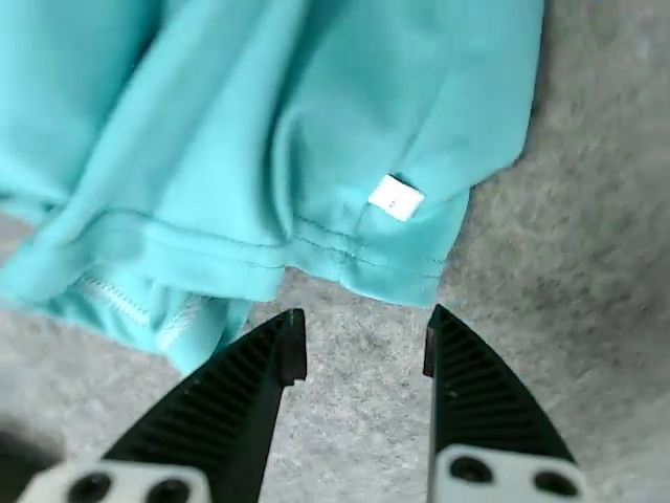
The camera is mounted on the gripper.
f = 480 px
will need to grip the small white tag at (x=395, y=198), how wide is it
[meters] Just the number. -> 0.016
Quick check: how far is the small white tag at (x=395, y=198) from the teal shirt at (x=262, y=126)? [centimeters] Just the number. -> 5.3
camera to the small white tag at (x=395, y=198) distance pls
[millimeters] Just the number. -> 166
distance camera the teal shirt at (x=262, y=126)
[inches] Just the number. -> 5.7
